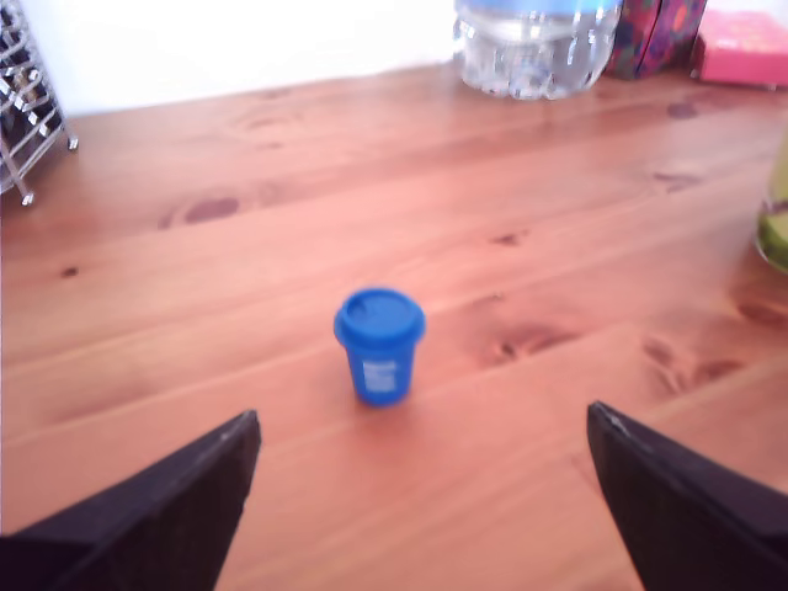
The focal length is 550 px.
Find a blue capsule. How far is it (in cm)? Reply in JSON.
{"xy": [377, 345], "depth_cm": 20.7}
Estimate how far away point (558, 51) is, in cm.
48.7
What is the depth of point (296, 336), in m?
0.269
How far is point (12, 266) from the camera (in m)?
0.316
